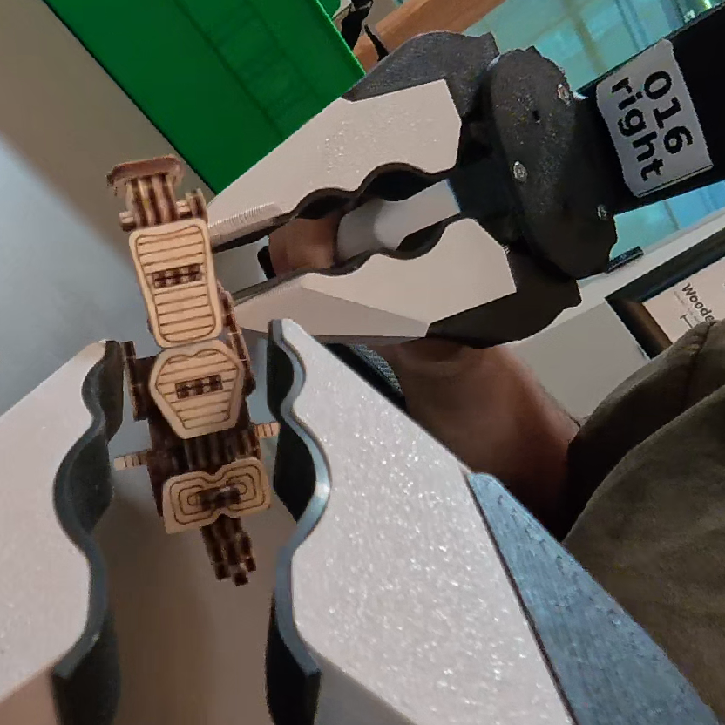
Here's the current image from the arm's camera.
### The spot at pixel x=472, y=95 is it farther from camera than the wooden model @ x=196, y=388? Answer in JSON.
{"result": true}

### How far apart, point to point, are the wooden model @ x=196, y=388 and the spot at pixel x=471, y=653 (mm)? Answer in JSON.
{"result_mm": 80}

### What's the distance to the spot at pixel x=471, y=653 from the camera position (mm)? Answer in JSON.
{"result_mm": 74}

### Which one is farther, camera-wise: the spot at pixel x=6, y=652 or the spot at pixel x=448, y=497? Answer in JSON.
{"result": "spot at pixel x=448, y=497"}

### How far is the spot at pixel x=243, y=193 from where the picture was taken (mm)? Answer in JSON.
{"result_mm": 166}

